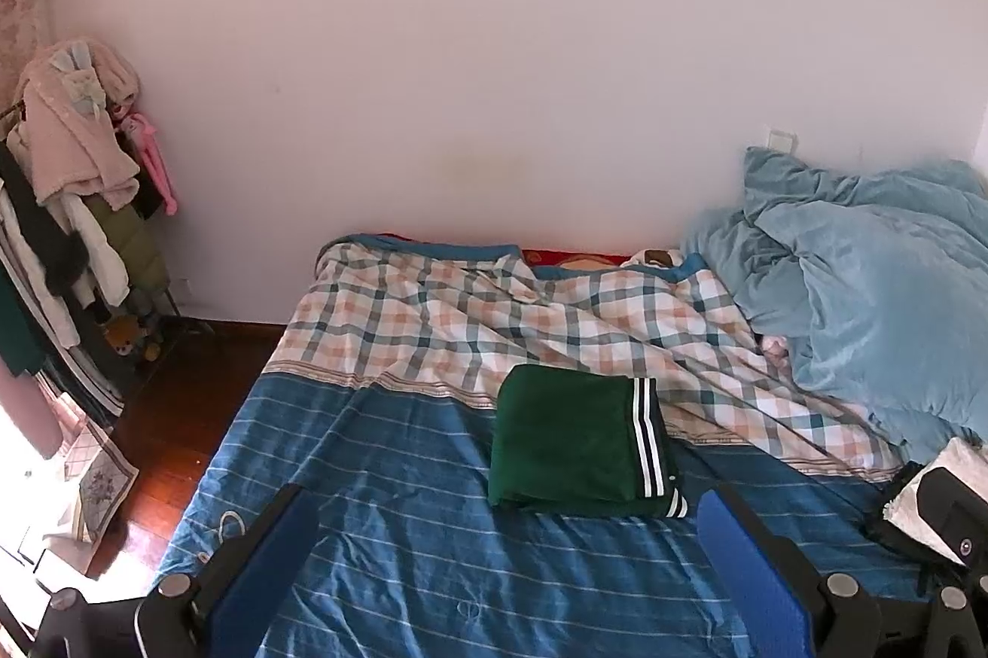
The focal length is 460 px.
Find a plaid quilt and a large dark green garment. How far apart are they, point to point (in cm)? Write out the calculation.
Plaid quilt: at (395, 314), depth: about 98.3 cm
Large dark green garment: at (579, 443), depth: about 72.0 cm
Gap in the image plane: about 42.2 cm
Depth gap = 98.3 - 72.0 = 26.3 cm
Distance = sqrt(gap in the image plane^2 + depth gap^2) = sqrt(42.2^2 + 26.3^2) = 49.7 cm
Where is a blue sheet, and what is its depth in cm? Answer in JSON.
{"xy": [454, 654], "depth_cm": 49.9}
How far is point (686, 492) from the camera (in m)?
0.667
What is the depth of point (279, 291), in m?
1.432
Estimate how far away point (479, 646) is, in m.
0.509
